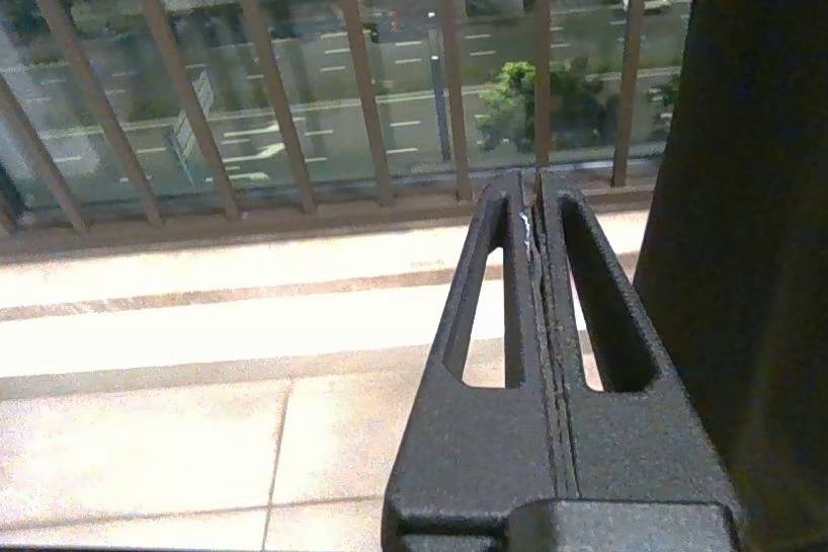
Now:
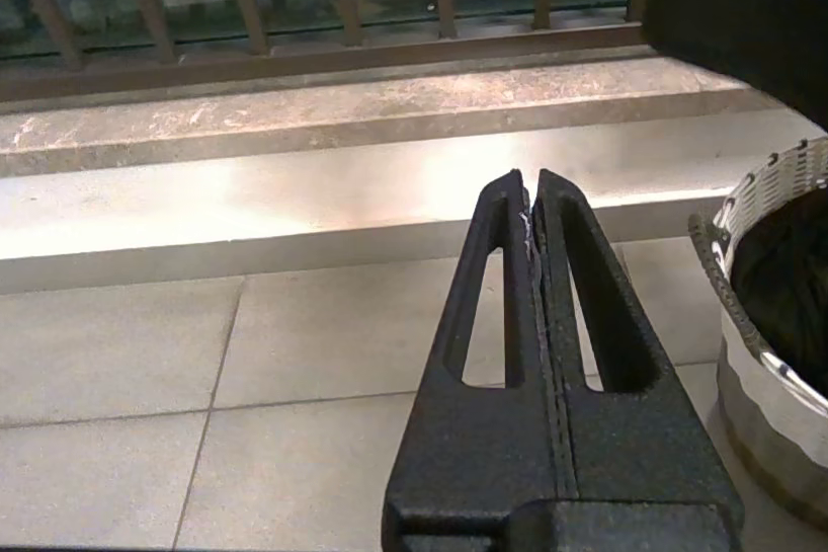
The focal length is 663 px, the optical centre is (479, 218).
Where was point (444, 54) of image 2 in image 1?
[461, 209]
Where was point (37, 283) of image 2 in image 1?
[115, 385]
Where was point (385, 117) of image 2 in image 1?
[415, 269]
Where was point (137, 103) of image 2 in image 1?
[205, 248]
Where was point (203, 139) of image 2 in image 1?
[264, 286]
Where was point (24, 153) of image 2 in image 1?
[116, 297]
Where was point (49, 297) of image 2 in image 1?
[124, 397]
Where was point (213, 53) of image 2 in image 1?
[269, 208]
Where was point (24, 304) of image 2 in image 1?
[104, 404]
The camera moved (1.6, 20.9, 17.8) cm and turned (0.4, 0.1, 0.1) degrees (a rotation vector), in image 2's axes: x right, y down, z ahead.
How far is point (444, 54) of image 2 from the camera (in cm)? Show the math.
Match in image 1: (461, 209)
Lens distortion: small
Without the rotation = (461, 209) rotated by (-0.4, -0.1, -0.1) degrees = (460, 214)
Disparity in y = 214 - 54 = 160 px
Pixels from centre = 214 - 218 = -4 px
Depth = (focal length * move down - pixels from centre * move ahead) / disparity = (663 * 20.9 - (-4) * 17.8) / 160 = (13856.7 - (-71.2)) / 160 = 13927.9 / 160 = 87.0 cm
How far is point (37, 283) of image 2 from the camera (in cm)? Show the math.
Match in image 1: (115, 385)
Lens distortion: too large to triangulate
Depth by eye ≈ 98.1 cm
